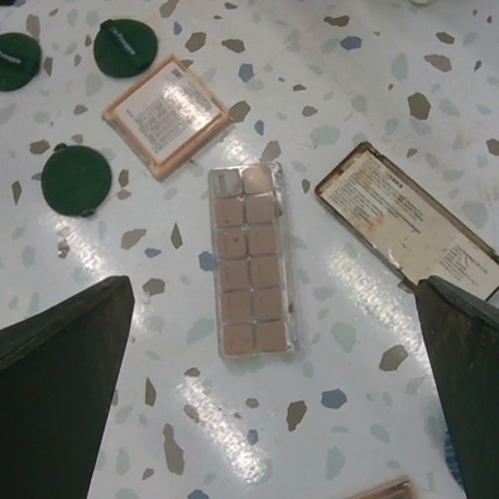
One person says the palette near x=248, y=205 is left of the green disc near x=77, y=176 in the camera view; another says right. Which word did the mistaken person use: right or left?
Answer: Left.
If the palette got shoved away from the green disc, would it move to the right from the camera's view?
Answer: Yes.
